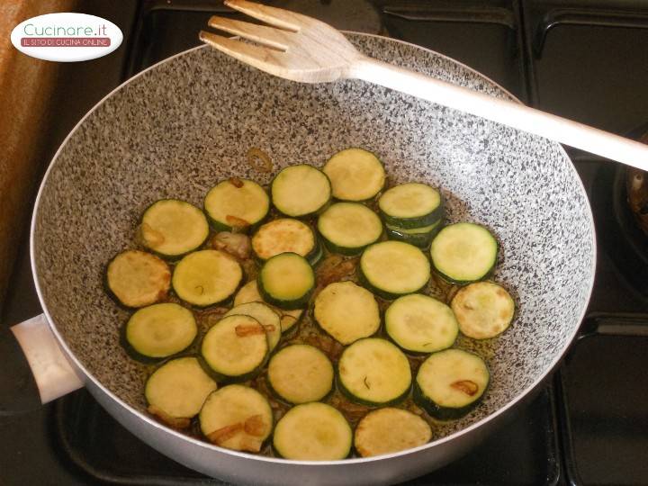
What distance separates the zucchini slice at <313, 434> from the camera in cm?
52.9
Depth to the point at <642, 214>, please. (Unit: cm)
57.9
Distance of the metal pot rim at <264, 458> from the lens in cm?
46.0
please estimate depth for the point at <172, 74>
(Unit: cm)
61.0
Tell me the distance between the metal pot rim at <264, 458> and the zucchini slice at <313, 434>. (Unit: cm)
7.2
